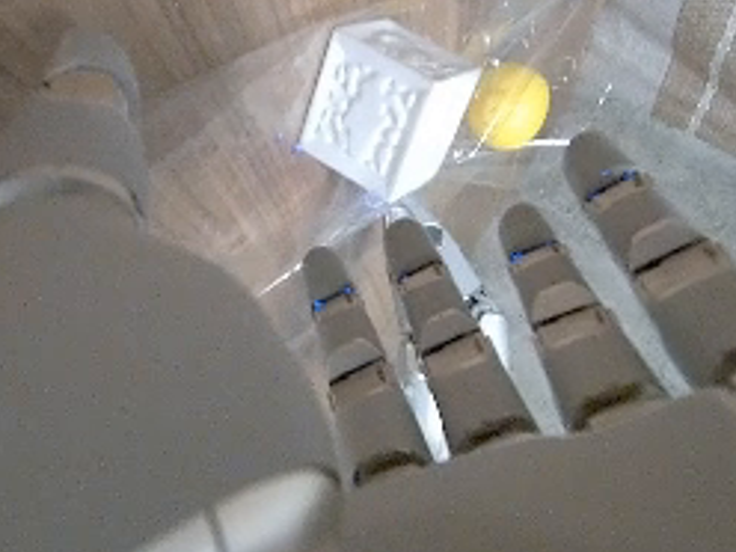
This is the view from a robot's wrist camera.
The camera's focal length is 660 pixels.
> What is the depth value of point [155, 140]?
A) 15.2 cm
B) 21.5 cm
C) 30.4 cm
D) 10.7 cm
B)
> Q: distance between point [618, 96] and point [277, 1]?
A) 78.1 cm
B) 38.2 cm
A)
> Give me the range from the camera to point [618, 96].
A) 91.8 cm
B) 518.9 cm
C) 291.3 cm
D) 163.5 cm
A)
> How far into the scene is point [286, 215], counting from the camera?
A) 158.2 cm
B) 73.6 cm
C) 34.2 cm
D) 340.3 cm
C)
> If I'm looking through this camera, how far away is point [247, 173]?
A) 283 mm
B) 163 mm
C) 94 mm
A)
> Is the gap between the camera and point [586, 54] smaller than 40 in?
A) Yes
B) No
A)
